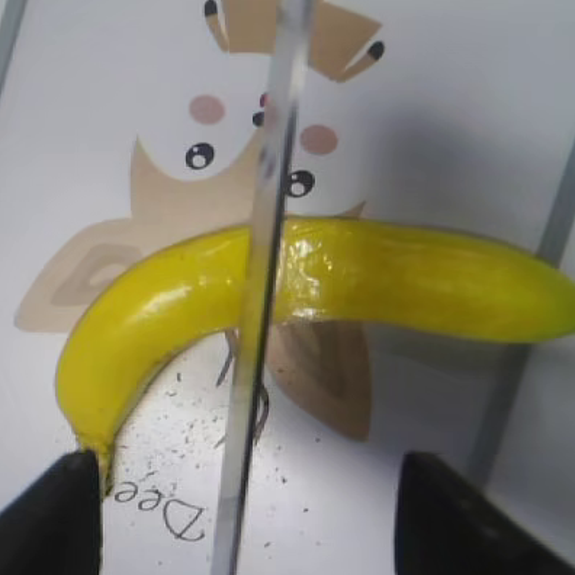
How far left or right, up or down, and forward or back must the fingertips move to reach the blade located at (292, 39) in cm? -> 1.8 cm right; 7.6 cm up; 17.4 cm forward
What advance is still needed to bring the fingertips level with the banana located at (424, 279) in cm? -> 11.3 cm
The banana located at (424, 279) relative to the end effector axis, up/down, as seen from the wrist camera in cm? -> 0.6 cm up
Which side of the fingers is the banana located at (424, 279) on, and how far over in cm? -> 5.7 cm right
